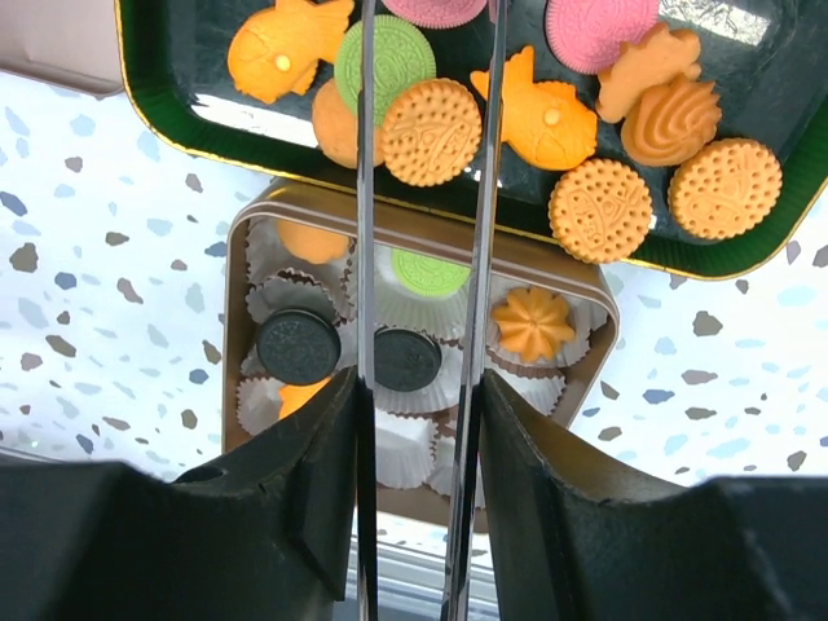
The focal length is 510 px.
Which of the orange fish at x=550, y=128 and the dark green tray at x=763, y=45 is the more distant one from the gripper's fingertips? dark green tray
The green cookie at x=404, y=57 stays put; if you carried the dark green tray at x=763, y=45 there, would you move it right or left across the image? left
